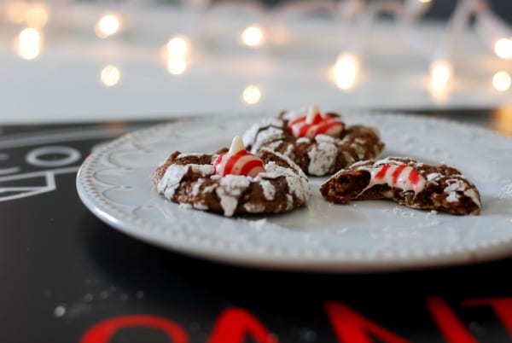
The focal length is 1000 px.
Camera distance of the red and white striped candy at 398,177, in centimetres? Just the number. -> 38.5
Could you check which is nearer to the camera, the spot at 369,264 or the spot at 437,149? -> spot at 369,264
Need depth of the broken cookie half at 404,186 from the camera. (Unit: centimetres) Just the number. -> 38.3
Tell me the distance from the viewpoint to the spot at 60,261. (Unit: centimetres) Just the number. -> 35.9
